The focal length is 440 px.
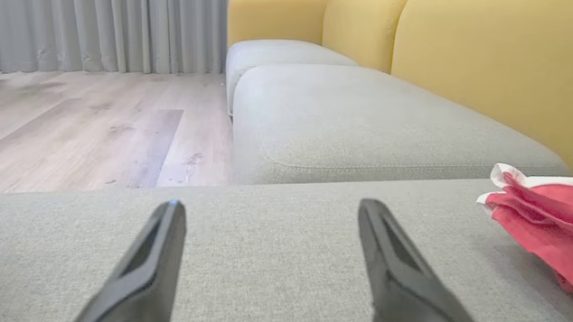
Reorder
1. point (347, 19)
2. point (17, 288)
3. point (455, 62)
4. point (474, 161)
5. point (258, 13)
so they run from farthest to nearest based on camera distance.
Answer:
point (258, 13) → point (347, 19) → point (455, 62) → point (474, 161) → point (17, 288)

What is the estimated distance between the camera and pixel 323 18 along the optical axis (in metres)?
2.831

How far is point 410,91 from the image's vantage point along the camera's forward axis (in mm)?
1228

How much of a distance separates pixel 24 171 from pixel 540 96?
154.0 cm

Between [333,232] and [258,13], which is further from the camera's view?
[258,13]

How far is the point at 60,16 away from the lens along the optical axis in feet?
11.165

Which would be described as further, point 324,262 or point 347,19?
point 347,19

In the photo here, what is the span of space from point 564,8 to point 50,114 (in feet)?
7.270

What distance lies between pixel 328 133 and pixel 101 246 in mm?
509

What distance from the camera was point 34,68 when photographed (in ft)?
11.431

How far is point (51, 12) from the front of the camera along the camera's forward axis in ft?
11.119

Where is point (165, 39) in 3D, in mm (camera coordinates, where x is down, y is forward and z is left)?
(-984, 3576, 975)

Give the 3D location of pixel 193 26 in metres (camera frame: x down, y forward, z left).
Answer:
(-1.083, 3.580, 0.747)

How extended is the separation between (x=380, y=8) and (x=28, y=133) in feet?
5.283

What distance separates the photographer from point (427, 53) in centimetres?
145.1

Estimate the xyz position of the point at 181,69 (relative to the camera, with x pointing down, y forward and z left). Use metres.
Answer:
(-0.762, 3.670, 0.873)

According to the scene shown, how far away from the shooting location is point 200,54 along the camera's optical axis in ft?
11.977

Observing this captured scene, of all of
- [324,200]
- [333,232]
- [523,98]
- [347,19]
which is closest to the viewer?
[333,232]

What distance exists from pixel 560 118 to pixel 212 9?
123.37 inches

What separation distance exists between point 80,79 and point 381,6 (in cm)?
227.6

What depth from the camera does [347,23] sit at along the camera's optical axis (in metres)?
2.298

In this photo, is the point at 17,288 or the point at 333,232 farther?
the point at 333,232

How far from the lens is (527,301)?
300 millimetres
